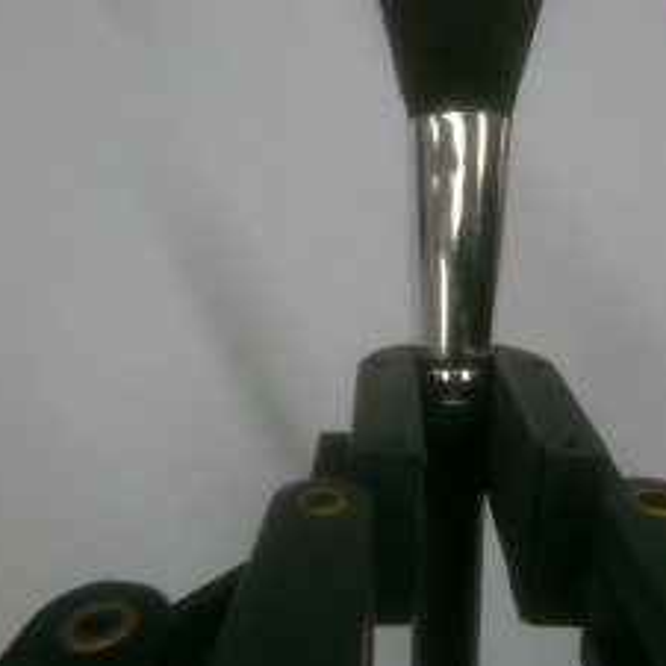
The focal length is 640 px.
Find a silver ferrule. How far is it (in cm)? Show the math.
Position in the image: (464, 139)
Edges: (461, 113), (461, 411)
Apparent size = 411 - 113 = 298 px
Real size ≈ 3.8 cm
Depth = focal length · real size / apparent size = 640 · 3.8 / 298 = 8.2 cm
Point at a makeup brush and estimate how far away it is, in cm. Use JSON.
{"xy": [458, 39], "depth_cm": 7.6}
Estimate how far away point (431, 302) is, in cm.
8.5
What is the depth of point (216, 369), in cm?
18.6
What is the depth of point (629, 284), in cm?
21.9
